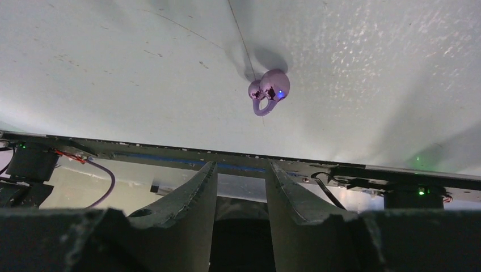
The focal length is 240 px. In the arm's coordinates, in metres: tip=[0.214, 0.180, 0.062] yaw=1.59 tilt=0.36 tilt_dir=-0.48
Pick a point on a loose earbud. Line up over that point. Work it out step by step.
Loose earbud: pixel (268, 90)
Going straight down, the gripper lands at: (255, 91)
Error right in the picture ≈ 0.009 m
Error up in the picture ≈ 0.027 m
Picture right, in the arm's axes = (cos(yaw), sin(yaw)) = (cos(1.59), sin(1.59)) = (-0.019, 1.000)
Picture up, in the arm's axes = (-sin(yaw), cos(yaw)) = (-1.000, -0.019)
Move = error right × picture right + error up × picture up = 0.009 × (-0.019, 1.000) + 0.027 × (-1.000, -0.019) = (-0.027, 0.008) m
Target = tip + move = (0.214, 0.180) + (-0.027, 0.008) = (0.187, 0.188) m
Length of the move = √((-0.027)² + 0.008²) = 0.028 m
Lined up before the move (within 0.02 m)? 0.028 ≥ 0.02, so no
